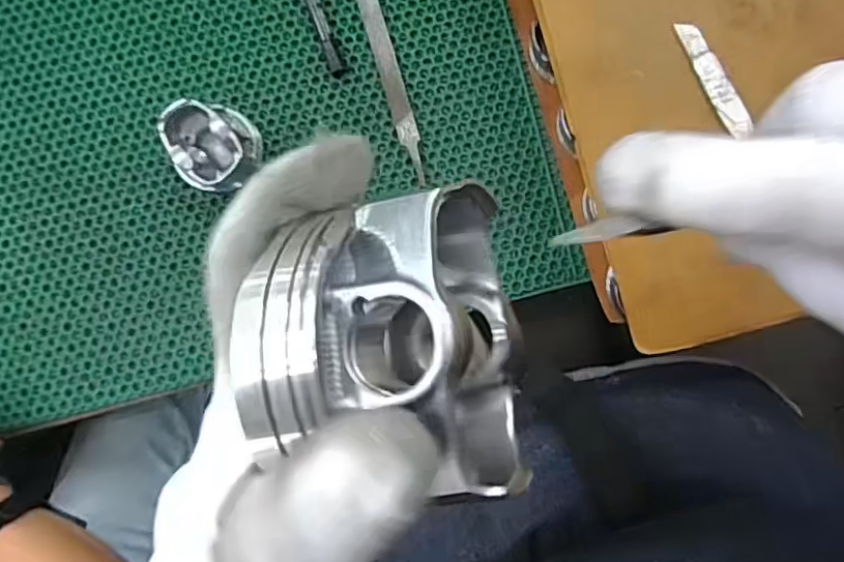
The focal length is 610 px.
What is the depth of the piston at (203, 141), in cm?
58.3
